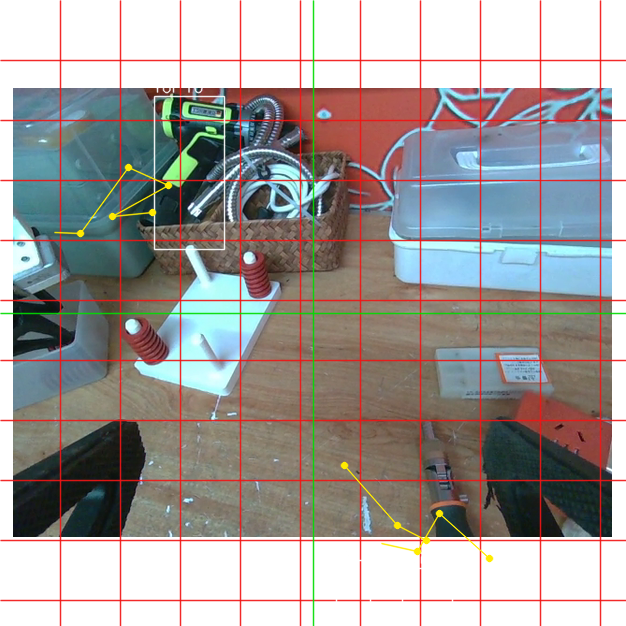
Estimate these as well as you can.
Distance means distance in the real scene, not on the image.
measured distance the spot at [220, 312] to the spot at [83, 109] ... 28.3 cm.
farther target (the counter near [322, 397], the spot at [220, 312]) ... The spot at [220, 312].
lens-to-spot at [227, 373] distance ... 38.6 cm.
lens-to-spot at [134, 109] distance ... 47.7 cm.
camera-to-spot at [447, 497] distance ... 27.4 cm.
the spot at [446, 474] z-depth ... 28.6 cm.
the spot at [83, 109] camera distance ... 41.9 cm.
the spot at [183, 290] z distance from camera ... 50.5 cm.
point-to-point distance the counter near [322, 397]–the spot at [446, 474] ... 13.4 cm.
